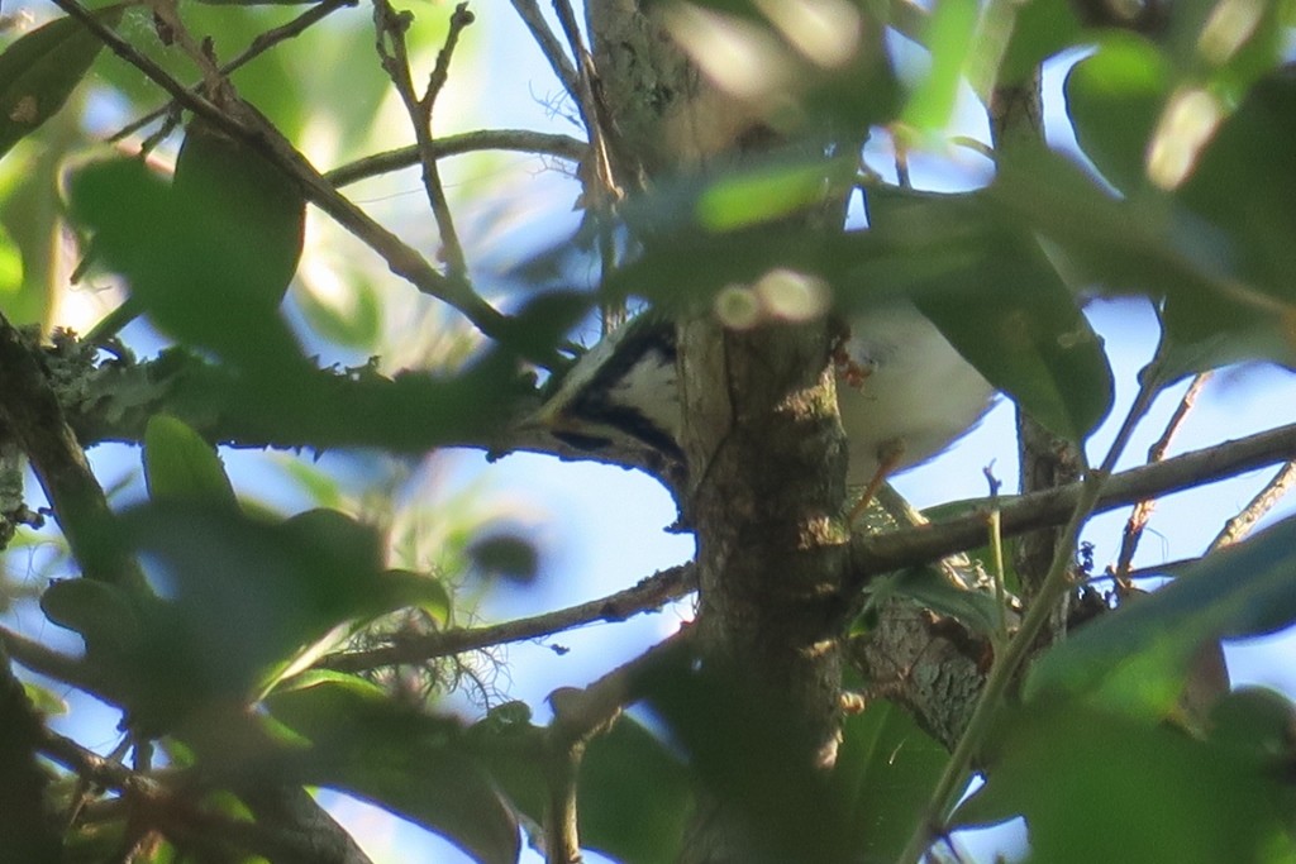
will need to grip the bird near column 867, row 368, how wide is it
[inches] Edge to edge, the bird near column 867, row 368 spans 1.9in.
